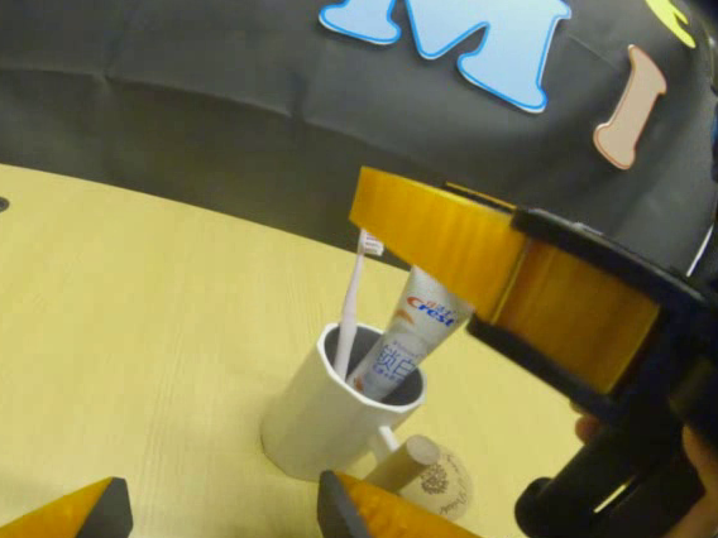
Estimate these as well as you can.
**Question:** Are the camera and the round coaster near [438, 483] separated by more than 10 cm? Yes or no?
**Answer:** yes

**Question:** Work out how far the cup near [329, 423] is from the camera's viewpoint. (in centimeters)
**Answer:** 22.9

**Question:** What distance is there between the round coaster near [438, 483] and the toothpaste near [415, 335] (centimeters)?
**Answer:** 20.3

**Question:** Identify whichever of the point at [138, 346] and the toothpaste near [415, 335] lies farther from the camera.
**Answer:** point at [138, 346]

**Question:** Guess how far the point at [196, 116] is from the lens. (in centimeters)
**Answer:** 53.0

